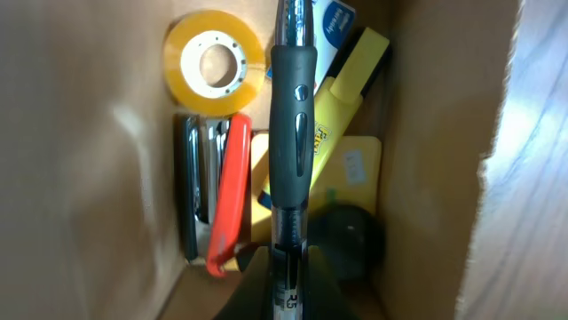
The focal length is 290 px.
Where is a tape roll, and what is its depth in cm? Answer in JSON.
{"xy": [211, 28], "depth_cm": 15.5}
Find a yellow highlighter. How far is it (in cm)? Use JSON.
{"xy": [340, 93], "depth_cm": 16.4}
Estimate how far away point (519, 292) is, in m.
0.225
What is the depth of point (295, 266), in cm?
8.3
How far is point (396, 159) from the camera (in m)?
0.158
